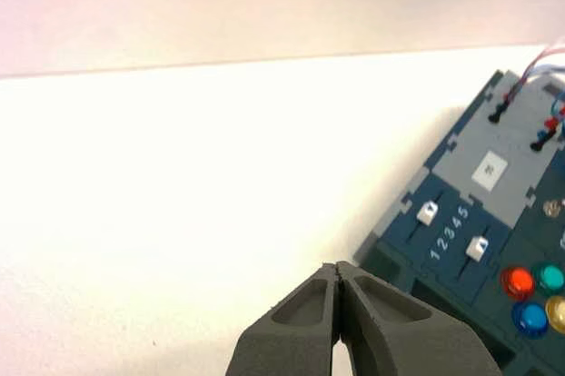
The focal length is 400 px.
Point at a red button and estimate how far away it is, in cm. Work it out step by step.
Pixel: (516, 279)
Edges: (510, 267), (526, 298)
Size in the image = sqrt((526 - 510)^2 + (298 - 267)^2) = 35 px
Physical size ≈ 3.0 cm
Distance from the camera = focal length * physical size / size in the image = 400 * 3.0 / 35 = 34.3 cm
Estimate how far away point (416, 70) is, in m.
0.598
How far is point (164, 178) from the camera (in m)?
0.459
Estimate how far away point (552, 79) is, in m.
0.505
